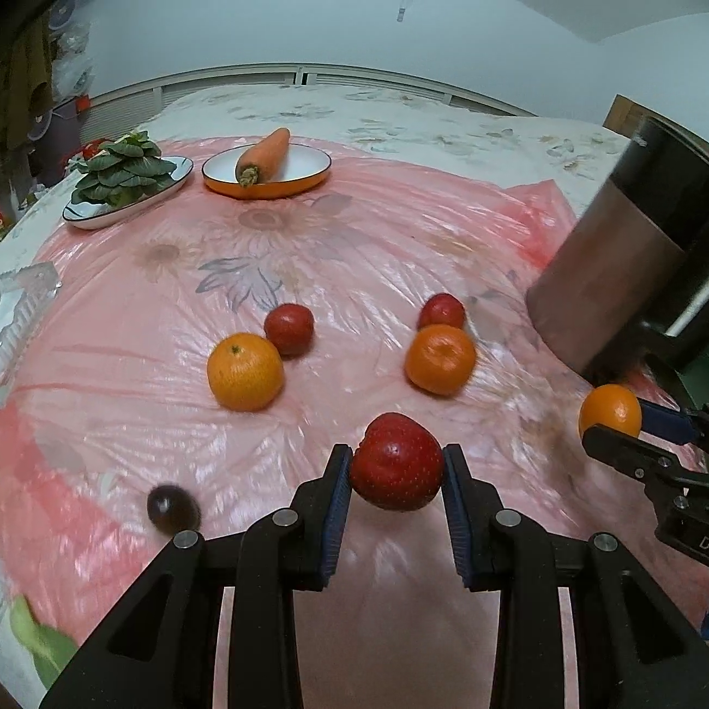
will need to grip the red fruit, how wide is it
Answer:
2.9 cm
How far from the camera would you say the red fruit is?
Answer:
The depth is 9.9 cm.
